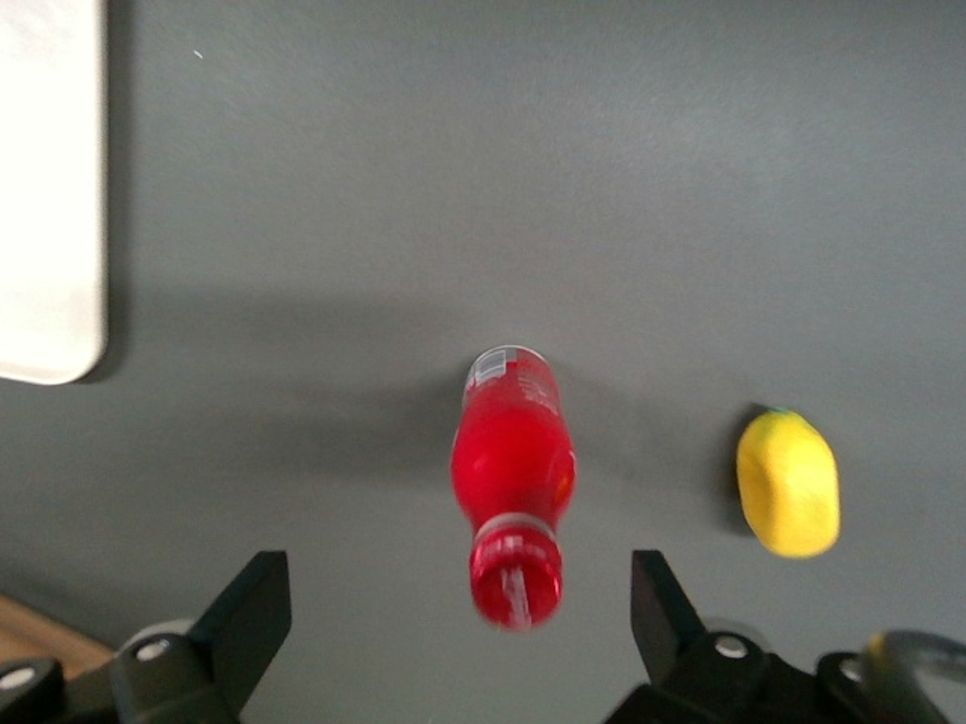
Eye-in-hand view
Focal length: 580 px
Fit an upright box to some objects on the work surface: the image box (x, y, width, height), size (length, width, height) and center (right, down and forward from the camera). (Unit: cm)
1. red bottle: [451, 345, 124, 285]; [4.3, 3.9, 18.2]; [1.2, 2.9, 24.6] cm
2. yellow lemon: [737, 409, 102, 149]; [7.6, 4.2, 4.4]; [16.8, 6.5, 32.6] cm

